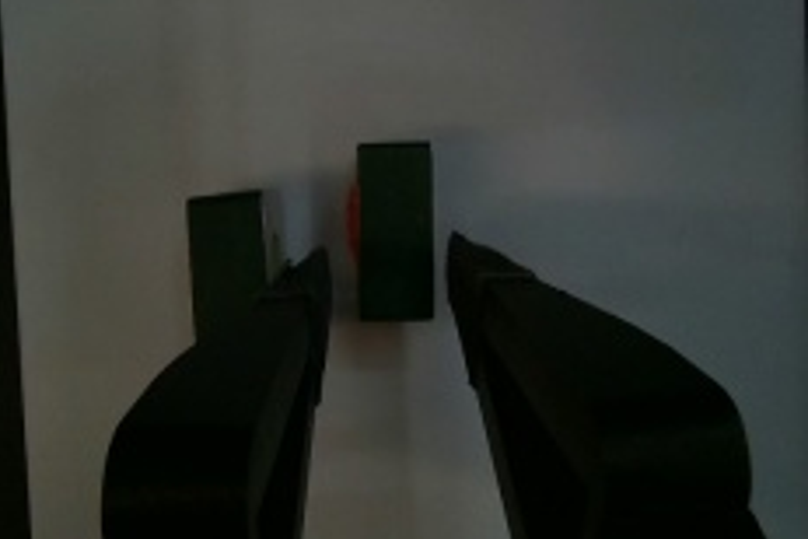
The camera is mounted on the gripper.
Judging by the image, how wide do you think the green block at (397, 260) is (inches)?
0.8 inches
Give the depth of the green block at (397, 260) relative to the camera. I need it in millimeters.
157 millimeters
